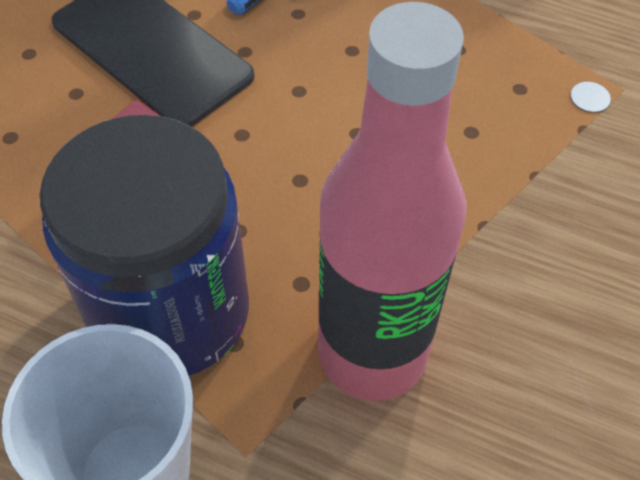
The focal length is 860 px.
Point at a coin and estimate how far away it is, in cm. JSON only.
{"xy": [590, 97], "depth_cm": 56.8}
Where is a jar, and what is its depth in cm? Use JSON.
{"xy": [149, 234], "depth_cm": 36.6}
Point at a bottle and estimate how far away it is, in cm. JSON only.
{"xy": [392, 210], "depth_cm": 32.2}
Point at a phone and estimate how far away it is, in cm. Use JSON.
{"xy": [156, 55], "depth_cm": 57.7}
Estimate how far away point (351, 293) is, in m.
0.37
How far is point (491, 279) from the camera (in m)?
0.49
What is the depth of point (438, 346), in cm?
47.1
